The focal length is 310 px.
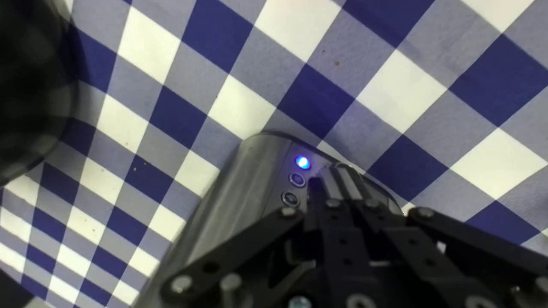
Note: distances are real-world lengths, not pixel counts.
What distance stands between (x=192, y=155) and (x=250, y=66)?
103 mm

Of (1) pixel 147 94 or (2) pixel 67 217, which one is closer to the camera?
(1) pixel 147 94

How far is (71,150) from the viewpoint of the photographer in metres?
0.326

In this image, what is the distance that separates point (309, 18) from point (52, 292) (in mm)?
545

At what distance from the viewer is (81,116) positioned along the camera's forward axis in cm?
30.0

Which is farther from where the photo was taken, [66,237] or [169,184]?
[66,237]

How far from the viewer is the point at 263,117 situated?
0.253 metres

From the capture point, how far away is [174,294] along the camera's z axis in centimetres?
8.2

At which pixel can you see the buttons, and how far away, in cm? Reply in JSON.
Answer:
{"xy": [297, 179], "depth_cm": 20.0}

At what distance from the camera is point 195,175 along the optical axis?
300 millimetres

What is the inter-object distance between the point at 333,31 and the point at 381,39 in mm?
32

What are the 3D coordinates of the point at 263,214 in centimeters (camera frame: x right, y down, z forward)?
(-0.6, 3.2, 17.0)

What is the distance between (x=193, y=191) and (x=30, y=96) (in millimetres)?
150

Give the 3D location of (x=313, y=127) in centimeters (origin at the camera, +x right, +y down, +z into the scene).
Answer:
(3.0, -2.2, 24.7)

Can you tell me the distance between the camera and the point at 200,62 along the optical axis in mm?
245

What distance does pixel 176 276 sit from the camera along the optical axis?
3.51 inches

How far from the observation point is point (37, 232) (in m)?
0.414

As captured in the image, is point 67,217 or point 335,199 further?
point 67,217
